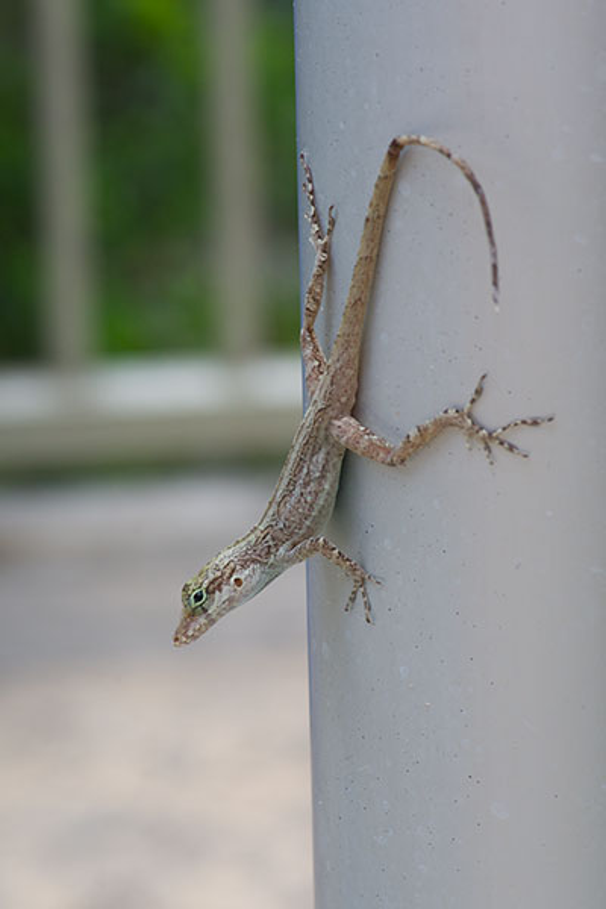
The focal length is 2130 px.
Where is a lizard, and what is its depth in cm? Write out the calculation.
Location: (334, 426)
Opposite edges: (193, 640), (447, 149)
Apparent size = √((447 − 193)² + (640 − 149)²) = 553 px
Actual size ≈ 9.5 cm
Distance from the camera = focal length × actual size ÷ apparent size = 2130 × 9.5 ÷ 553 = 36.6 cm
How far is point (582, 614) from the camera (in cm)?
31.9
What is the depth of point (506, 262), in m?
0.310
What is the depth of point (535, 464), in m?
0.315
